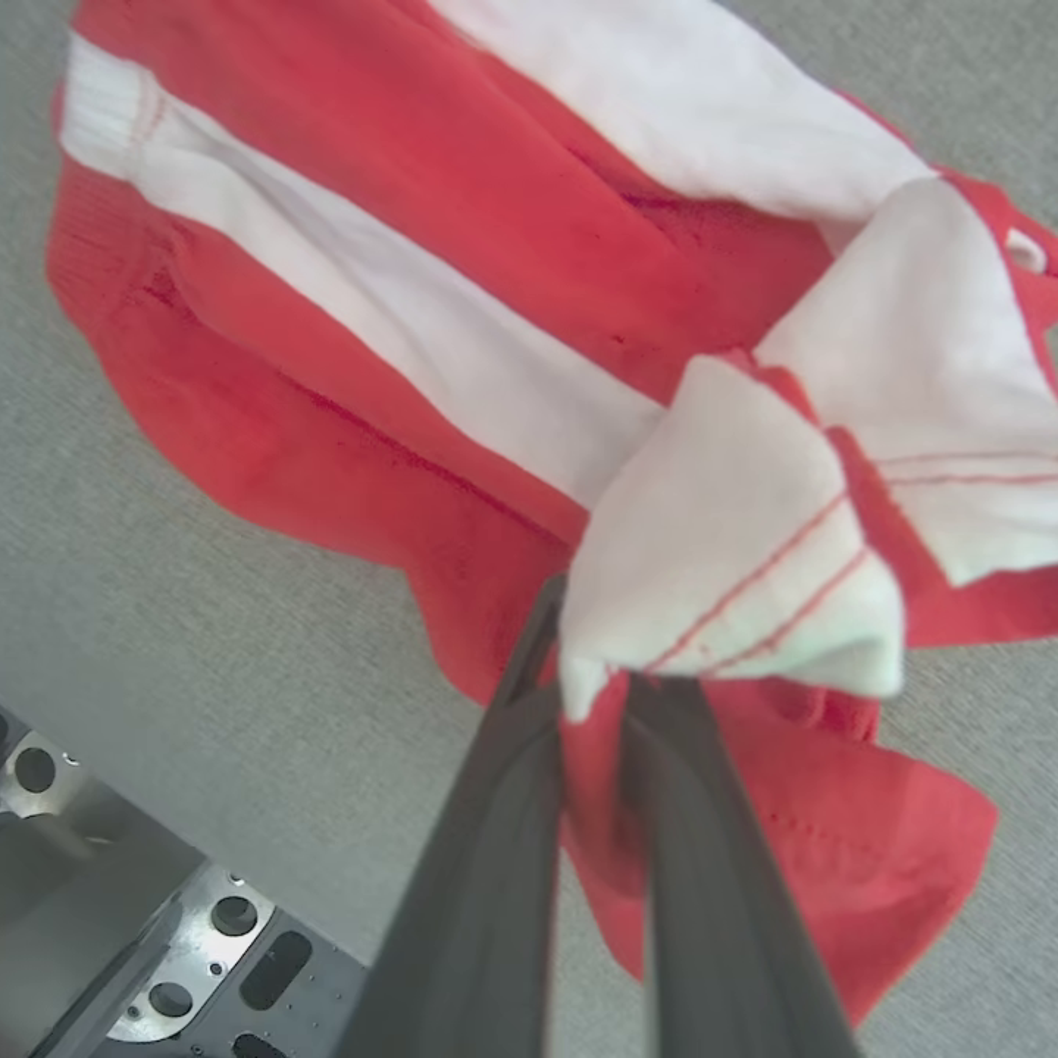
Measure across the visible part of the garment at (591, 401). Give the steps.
Real size ≈ 12.9 cm
Edges: (404, 571), (892, 132)
Size in the image = √((892 - 404)² + (571 - 132)²) = 656 px
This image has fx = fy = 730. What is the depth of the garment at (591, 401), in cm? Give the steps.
Depth = focal length · real size / size in the image = 730 · 12.9 / 656 = 14.4 cm
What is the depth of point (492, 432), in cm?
13.6
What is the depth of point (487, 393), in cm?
13.5
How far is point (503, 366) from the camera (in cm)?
13.5
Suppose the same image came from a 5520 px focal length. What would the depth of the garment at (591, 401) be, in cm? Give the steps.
Depth = focal length · real size / size in the image = 5520 · 12.9 / 656 = 108.5 cm
